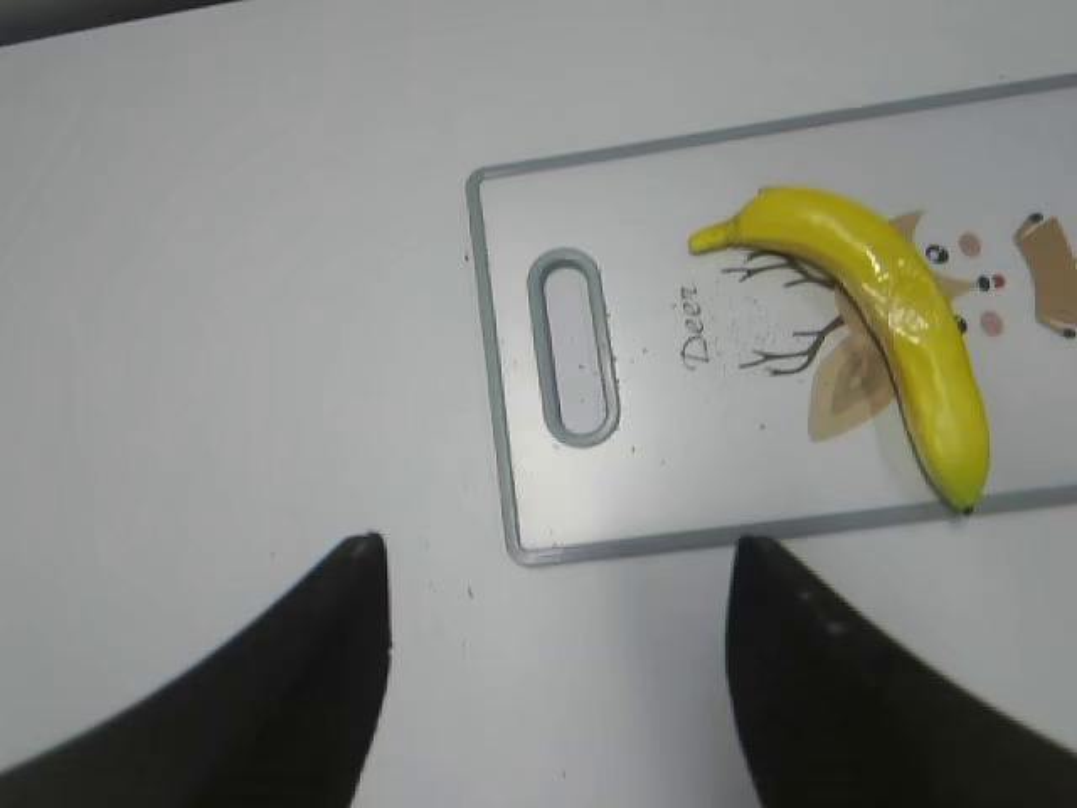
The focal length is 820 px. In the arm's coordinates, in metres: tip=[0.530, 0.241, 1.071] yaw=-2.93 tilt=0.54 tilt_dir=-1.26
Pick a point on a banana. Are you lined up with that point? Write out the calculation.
Banana: at (825, 228)
Spot straight below the gripper: (582, 547)
Gap right in the image ≈ 0.117 m
Gap up in the image ≈ 0.156 m
Image right, in the arm's axes = (cos(yaw), sin(yaw)) = (cos(-2.93), sin(-2.93)) = (-0.978, -0.210)
Image up, in the arm's axes = (-sin(yaw), cos(yaw)) = (0.210, -0.978)
Move = gap right × image right + gap up × image up = 0.117 × (-0.978, -0.210) + 0.156 × (0.210, -0.978) = (-0.082, -0.177) m
New position = tip + move = (0.530, 0.241) + (-0.082, -0.177) = (0.448, 0.064) m
Length of the move = √((-0.082)² + (-0.177)²) = 0.195 m
Lined up (within 0.02 m)? 0.195 ≥ 0.02, so no
